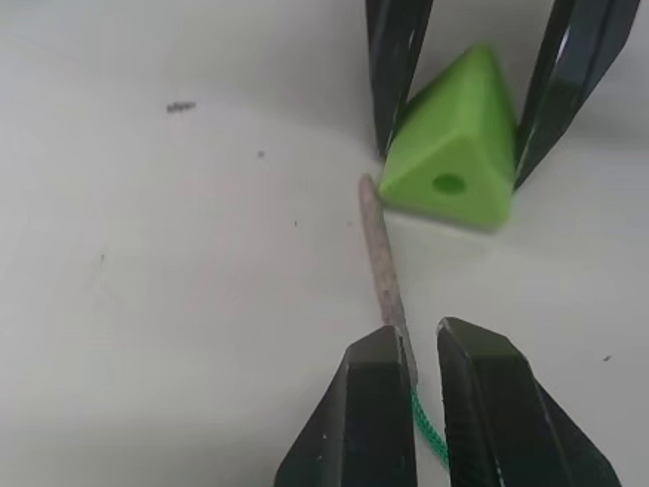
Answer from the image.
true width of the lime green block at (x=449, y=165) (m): 0.025
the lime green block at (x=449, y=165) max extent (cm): 3.9
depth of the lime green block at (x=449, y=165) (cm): 12.4
